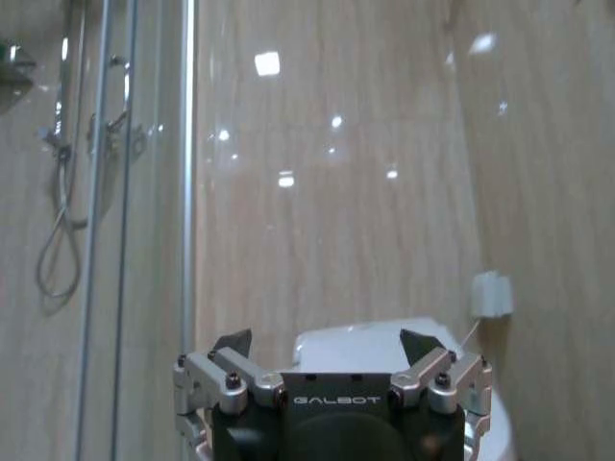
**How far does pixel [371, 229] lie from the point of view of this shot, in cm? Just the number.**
113.0

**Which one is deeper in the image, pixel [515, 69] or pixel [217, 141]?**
pixel [217, 141]

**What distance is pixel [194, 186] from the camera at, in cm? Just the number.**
115.7

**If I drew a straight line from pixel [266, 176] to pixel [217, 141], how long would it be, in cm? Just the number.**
21.9

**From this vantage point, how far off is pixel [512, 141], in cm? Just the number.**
91.9

